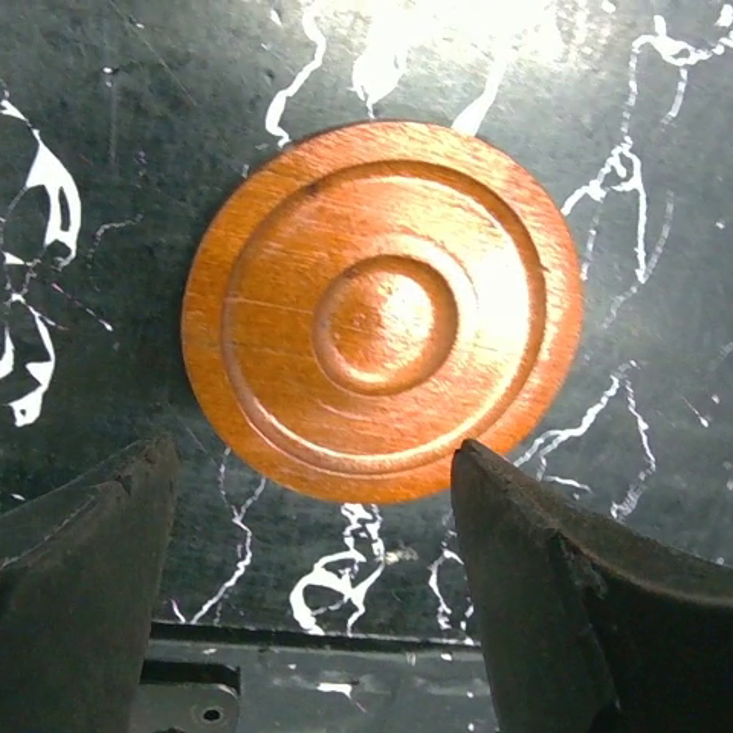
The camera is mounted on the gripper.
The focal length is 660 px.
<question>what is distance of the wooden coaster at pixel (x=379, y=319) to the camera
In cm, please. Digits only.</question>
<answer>18.4</answer>
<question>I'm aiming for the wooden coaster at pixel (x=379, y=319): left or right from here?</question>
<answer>right</answer>
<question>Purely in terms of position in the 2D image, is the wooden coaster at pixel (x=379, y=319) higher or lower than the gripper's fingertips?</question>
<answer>higher</answer>
